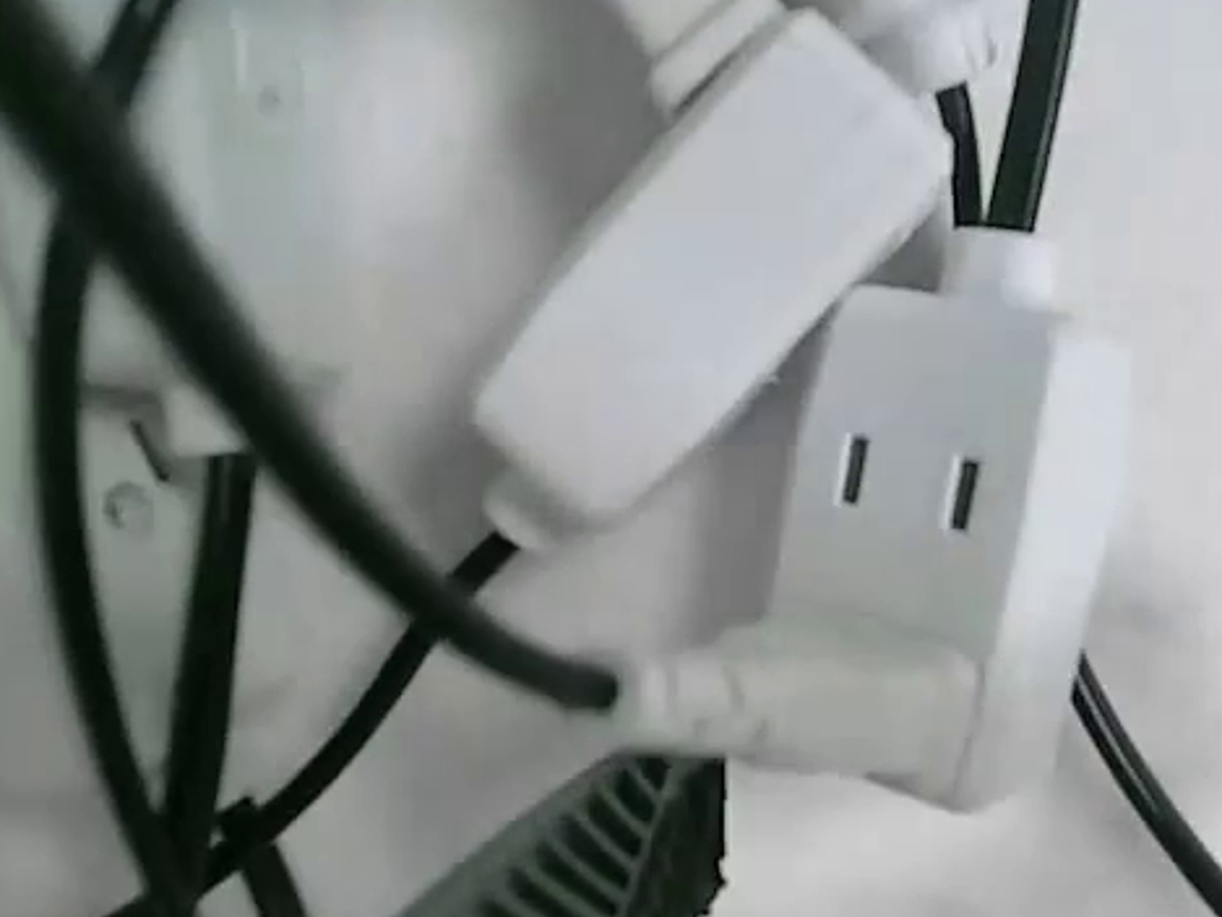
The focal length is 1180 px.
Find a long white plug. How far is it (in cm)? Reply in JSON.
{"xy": [707, 267], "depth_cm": 11.4}
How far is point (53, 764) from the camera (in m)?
0.151
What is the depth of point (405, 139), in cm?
14.3
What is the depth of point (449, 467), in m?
0.151
